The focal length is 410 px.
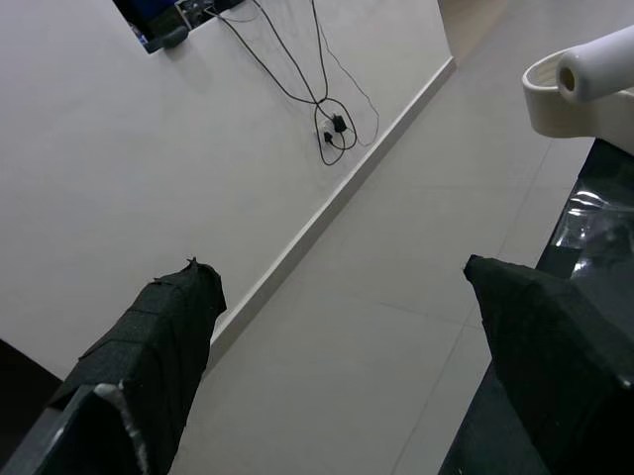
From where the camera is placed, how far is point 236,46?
121.5 centimetres

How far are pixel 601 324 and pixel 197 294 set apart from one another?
0.252 feet

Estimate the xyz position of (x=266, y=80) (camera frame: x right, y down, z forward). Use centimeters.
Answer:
(-17.4, -50.4, 130.1)

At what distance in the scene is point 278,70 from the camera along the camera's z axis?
133.0cm

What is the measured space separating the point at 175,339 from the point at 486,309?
0.070 meters

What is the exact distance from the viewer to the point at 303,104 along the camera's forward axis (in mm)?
1413

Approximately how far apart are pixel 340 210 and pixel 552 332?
148.4 cm

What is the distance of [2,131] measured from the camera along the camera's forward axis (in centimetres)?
86.2

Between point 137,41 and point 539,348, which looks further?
point 137,41

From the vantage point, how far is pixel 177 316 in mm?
78

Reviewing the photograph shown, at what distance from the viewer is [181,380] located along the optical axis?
78mm

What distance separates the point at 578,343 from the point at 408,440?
34.73 inches

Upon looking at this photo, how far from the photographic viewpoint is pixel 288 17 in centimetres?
133.5

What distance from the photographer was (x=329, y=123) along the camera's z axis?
150.8 centimetres

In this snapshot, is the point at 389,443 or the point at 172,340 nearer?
the point at 172,340

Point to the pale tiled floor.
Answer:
(416, 197)

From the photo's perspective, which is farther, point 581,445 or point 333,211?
point 333,211

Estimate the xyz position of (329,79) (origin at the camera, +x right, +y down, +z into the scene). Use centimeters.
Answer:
(3.1, -58.0, 148.8)
